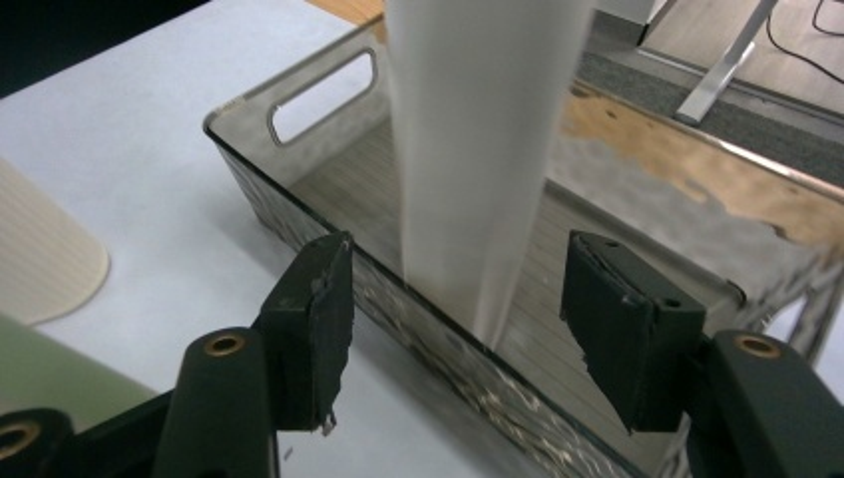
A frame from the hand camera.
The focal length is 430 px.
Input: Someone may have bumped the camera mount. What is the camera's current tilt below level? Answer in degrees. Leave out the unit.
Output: 56
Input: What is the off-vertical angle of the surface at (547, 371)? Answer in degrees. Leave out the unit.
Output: 88
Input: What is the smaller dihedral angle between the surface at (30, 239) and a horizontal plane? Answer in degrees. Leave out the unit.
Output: 87
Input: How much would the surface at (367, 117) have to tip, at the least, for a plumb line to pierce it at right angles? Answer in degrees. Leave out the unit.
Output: 80
